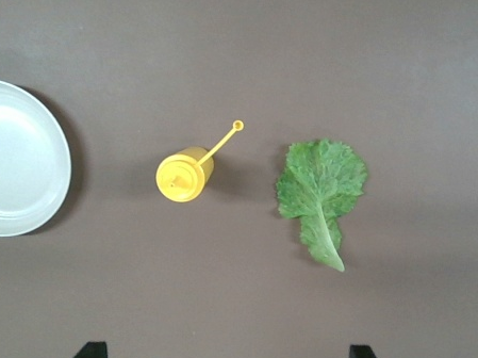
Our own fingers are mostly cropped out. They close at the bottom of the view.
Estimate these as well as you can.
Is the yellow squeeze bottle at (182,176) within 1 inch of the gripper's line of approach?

nope

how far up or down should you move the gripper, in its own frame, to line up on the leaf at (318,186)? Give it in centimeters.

up 3.9 centimeters

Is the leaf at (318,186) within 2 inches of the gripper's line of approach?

nope

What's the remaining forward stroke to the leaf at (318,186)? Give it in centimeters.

37.3 centimeters

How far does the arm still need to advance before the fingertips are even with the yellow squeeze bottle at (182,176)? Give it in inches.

9.5 inches

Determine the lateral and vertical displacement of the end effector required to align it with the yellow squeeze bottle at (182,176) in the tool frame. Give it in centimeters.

left 6.0 centimeters, up 5.9 centimeters

